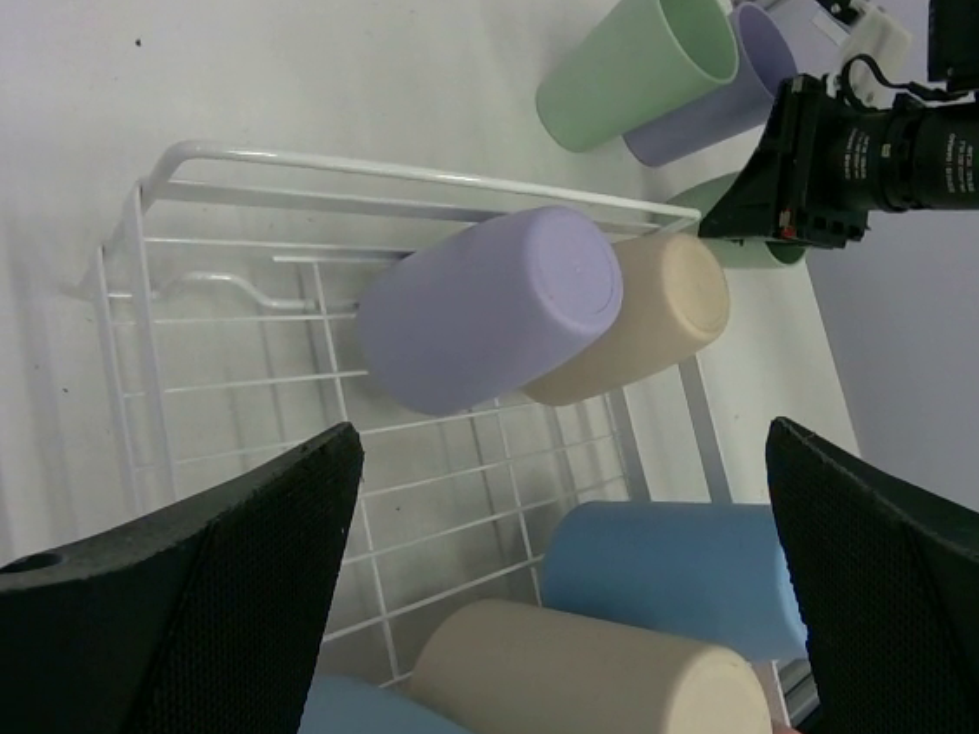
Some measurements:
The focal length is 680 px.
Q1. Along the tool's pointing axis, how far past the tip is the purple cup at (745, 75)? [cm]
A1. The purple cup at (745, 75) is 37.2 cm ahead.

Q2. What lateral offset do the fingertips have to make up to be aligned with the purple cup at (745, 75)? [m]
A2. For the purple cup at (745, 75): 0.130 m to the right.

